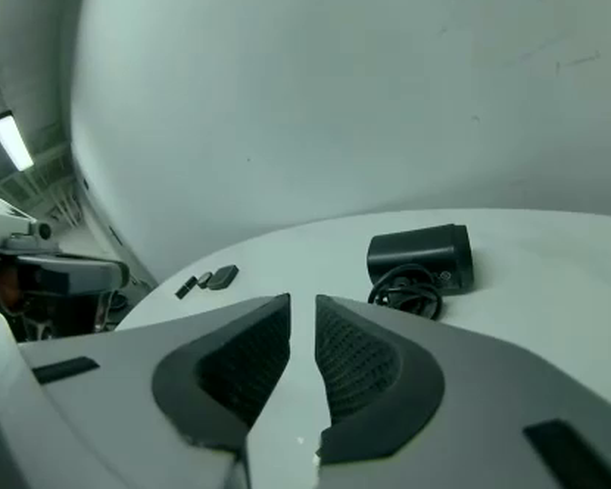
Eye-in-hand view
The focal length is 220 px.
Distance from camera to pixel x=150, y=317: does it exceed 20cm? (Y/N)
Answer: Y
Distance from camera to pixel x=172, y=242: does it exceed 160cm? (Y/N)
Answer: N
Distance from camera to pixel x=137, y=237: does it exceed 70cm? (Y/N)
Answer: Y
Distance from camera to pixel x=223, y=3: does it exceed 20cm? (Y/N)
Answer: Y
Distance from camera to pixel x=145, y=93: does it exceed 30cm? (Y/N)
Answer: Y
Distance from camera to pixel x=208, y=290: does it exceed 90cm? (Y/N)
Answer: N
